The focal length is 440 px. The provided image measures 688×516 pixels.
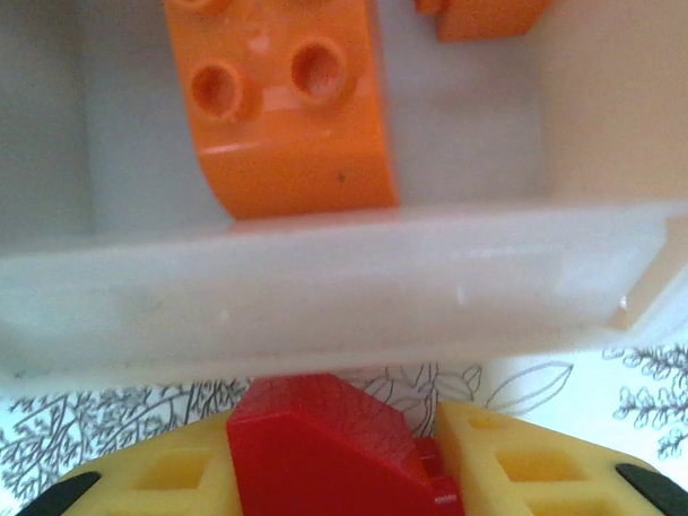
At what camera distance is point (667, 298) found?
0.182 ft

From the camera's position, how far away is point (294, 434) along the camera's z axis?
64 mm

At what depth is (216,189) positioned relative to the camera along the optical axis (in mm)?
75

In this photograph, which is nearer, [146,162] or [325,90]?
[325,90]

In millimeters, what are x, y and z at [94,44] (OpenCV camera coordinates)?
(-54, -46, 95)

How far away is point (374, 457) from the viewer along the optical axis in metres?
0.07

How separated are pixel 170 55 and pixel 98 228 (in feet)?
0.13

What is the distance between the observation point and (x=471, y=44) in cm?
9.4

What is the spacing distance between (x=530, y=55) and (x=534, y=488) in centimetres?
8.2

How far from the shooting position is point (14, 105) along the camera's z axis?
0.245 feet

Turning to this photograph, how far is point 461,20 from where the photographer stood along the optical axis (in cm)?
8.6

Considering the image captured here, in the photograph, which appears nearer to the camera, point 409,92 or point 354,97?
point 354,97

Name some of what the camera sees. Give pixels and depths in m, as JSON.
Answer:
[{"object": "orange brick", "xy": [289, 102], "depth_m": 0.067}, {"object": "red brick", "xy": [311, 464], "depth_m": 0.065}]

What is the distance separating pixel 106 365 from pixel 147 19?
7.5 centimetres

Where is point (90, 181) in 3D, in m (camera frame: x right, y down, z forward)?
(-0.054, -0.016, 0.094)

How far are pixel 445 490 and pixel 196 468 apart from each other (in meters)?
0.04

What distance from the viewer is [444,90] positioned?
94 millimetres
